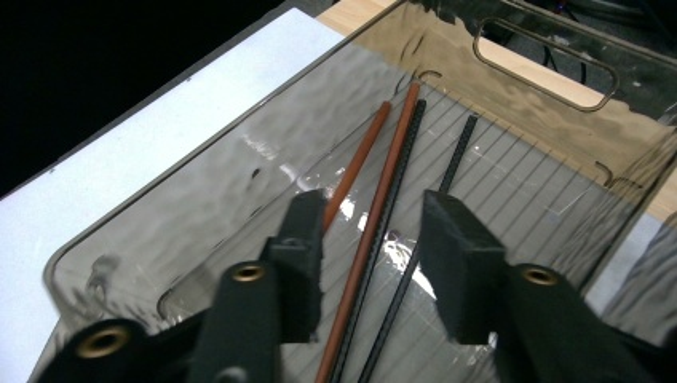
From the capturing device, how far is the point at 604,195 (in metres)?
0.208

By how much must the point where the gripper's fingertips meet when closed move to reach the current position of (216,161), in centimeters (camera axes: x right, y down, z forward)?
(-7.0, -2.1, 6.2)

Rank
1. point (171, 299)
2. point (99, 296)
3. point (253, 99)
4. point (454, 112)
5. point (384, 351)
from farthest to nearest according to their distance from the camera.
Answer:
point (253, 99) → point (454, 112) → point (171, 299) → point (384, 351) → point (99, 296)

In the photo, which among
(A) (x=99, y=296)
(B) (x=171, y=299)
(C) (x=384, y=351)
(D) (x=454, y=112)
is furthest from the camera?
(D) (x=454, y=112)

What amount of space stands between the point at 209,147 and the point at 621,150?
0.230 metres

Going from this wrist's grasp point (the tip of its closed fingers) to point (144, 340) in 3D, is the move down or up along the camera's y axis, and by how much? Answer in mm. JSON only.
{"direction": "down", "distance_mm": 18}

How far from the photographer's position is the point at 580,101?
0.205 metres

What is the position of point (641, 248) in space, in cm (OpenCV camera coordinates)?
(16.8, 3.1, 19.1)

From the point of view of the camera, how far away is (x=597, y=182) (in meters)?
0.212

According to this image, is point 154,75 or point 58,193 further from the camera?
point 154,75

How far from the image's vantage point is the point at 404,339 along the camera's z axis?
181mm

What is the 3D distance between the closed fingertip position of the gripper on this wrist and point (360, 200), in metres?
0.109

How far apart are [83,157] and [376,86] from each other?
0.745 ft

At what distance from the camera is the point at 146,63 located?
312 mm

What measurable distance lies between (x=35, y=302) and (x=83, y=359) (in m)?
0.221

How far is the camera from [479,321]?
0.071 m

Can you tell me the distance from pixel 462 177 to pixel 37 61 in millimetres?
325

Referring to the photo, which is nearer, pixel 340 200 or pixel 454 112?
pixel 340 200

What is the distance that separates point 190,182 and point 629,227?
0.183 meters

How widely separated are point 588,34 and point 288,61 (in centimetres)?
21.0

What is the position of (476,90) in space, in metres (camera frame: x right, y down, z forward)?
(0.099, -0.073, 0.247)

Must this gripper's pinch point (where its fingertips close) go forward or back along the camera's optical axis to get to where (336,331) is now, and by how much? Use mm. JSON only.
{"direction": "forward", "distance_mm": 71}

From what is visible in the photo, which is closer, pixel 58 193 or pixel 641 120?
pixel 641 120

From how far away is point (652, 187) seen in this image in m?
0.132

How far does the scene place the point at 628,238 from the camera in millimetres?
194

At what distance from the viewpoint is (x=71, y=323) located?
0.405 feet

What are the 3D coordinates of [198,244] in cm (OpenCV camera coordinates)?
(-8.2, 3.1, 20.3)
